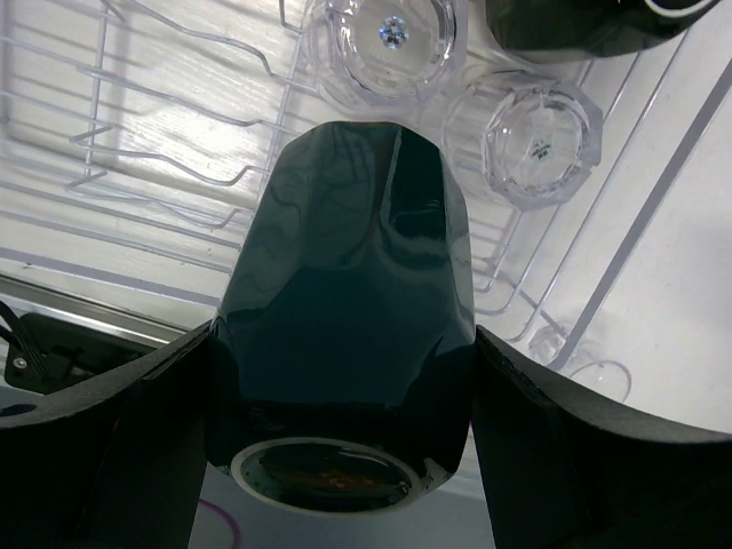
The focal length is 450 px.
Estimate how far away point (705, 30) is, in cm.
31.7
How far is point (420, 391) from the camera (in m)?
0.095
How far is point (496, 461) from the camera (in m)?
0.111
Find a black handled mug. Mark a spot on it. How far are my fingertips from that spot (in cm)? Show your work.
Where the fingertips would meet: at (346, 330), depth ≈ 14.9 cm
Black handled mug: at (341, 340), depth ≈ 9.7 cm
Forward = object depth - fingertip depth = 9.7 - 14.9 = -5.2 cm
Right of the fingertips ≈ 0.1 cm
Down from the fingertips ≈ -0.4 cm
Straight-line distance = √(forward² + right² + down²) = √((-5.2)² + 0.1² + (-0.4)²) = 5.2 cm
